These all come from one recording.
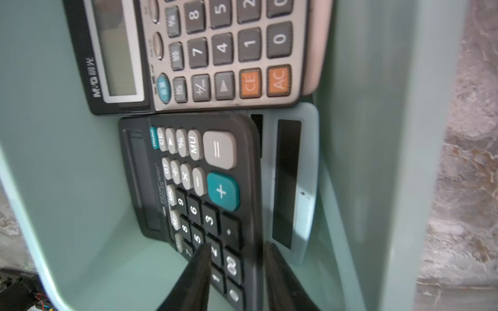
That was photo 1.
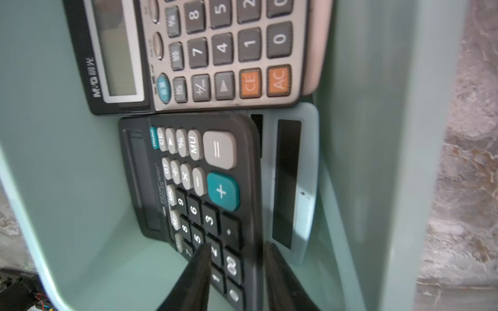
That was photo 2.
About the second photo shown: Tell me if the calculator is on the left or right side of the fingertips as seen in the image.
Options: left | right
left
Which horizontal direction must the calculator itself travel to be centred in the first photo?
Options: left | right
right
